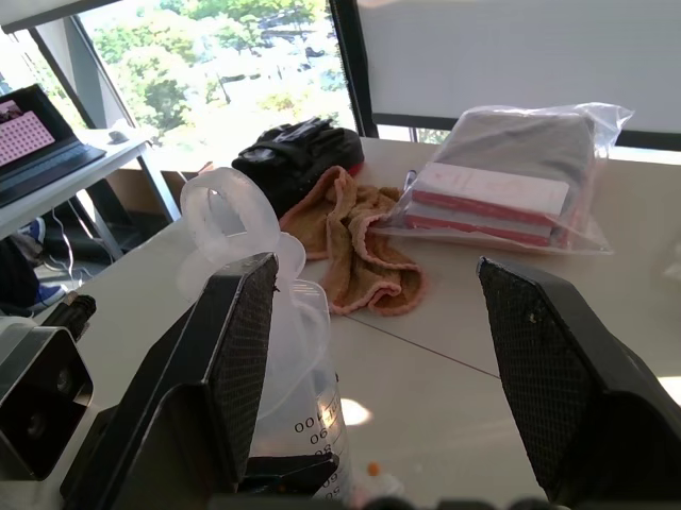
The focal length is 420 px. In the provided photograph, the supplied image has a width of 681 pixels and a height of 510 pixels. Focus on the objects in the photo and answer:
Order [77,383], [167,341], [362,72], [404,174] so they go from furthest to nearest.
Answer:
[362,72]
[404,174]
[77,383]
[167,341]

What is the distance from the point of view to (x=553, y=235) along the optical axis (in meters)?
0.43

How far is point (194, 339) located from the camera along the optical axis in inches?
2.53

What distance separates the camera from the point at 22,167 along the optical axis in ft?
4.42

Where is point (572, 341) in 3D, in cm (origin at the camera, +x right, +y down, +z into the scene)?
(3.7, 1.3, 6.4)

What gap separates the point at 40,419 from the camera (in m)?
0.15

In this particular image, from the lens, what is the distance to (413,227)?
0.49 metres

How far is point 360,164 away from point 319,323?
0.61 meters

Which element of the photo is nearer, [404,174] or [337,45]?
[404,174]

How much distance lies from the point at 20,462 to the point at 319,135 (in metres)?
0.60

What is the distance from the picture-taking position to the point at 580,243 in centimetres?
41.6

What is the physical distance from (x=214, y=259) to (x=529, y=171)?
46.8 cm

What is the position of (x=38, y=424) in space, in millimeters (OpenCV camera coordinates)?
(-109, 62, 153)

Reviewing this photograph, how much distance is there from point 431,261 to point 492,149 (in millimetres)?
173

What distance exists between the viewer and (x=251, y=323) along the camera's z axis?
79mm

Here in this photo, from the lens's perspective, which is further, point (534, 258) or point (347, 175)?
point (347, 175)

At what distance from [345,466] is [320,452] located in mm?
20

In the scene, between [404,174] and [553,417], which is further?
[404,174]

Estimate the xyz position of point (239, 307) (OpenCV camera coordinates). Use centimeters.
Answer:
(-1.6, 0.9, 7.3)

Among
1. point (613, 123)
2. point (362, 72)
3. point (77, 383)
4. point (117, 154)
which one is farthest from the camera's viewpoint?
point (117, 154)

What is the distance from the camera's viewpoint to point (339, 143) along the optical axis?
690 mm

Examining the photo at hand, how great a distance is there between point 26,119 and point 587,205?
1.60m

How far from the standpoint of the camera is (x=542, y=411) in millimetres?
71
